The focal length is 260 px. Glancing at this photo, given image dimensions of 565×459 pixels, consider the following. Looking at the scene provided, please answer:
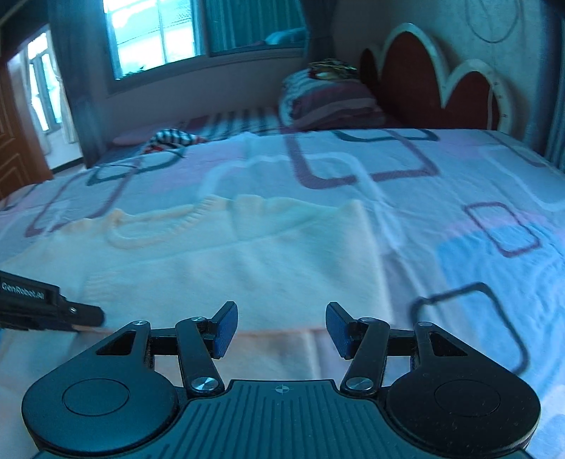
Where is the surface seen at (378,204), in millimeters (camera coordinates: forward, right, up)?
(320, 122, 50)

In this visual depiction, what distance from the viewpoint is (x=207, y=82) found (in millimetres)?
1654

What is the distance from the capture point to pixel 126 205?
0.37 meters

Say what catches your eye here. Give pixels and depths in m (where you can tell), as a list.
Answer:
- scalloped headboard (444, 74): 0.808 m
- striped folded blanket (332, 101): 1.208 m
- window (155, 35)

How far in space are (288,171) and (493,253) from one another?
0.31 metres

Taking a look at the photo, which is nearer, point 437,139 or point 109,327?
point 109,327

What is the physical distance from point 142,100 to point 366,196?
2.06 metres

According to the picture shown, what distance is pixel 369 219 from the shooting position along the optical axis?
30.0cm

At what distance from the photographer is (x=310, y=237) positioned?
0.28 m

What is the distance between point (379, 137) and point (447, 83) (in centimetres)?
76.1

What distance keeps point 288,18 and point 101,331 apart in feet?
8.23

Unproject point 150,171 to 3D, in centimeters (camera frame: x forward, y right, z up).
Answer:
(45.8, -25.9, 14.3)

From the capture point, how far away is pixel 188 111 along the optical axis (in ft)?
5.76

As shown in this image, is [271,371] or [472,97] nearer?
[271,371]

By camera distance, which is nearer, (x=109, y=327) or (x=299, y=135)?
(x=109, y=327)

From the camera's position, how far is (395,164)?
0.40 metres

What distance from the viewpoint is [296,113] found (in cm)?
130.3

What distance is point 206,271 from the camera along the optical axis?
0.25 m
